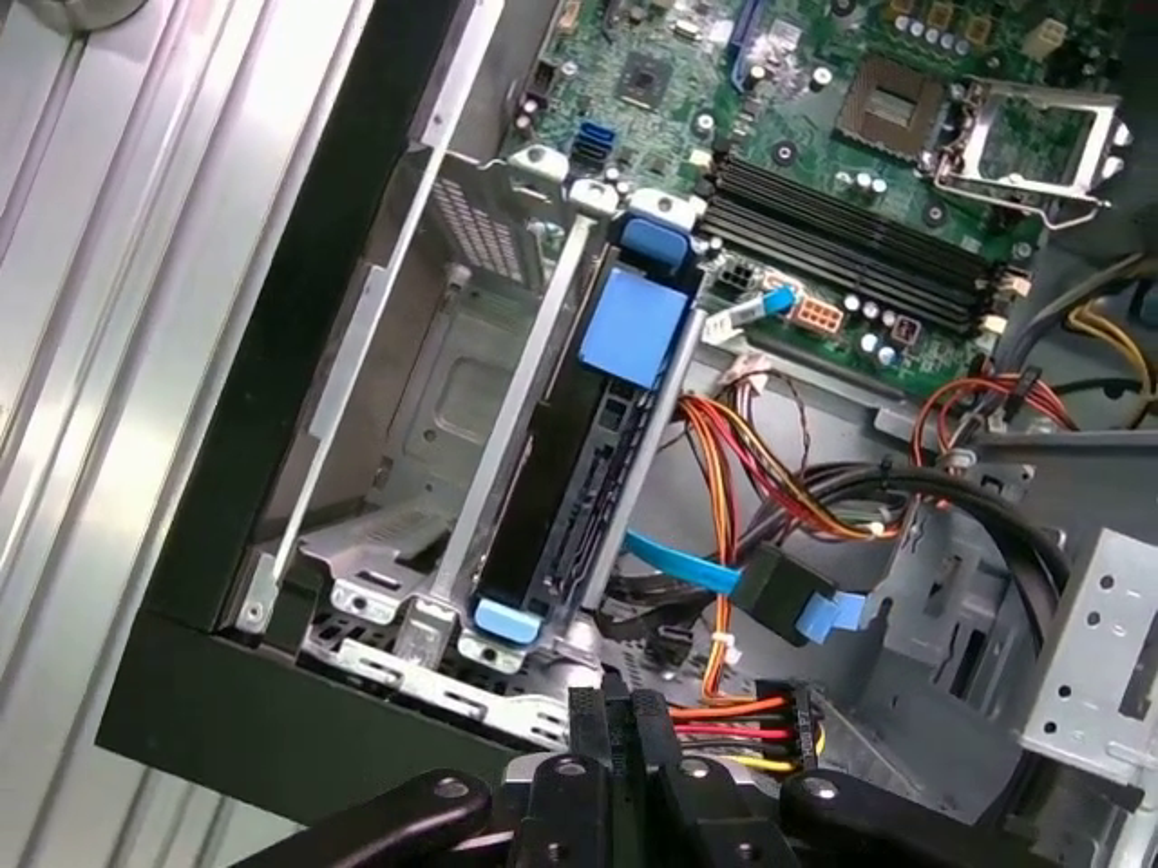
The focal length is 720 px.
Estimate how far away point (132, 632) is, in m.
0.167
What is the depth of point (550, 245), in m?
0.239
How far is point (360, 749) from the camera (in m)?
0.169
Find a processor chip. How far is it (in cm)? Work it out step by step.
Pixel: (891, 109)
Edges: (848, 90), (934, 125)
Apparent span = sqrt((934 - 848)**2 + (125 - 90)**2) = 93 px
Actual span ~ 4.2 cm
Distance = focal length * actual span / apparent span = 720 * 4.2 / 93 = 32.5 cm
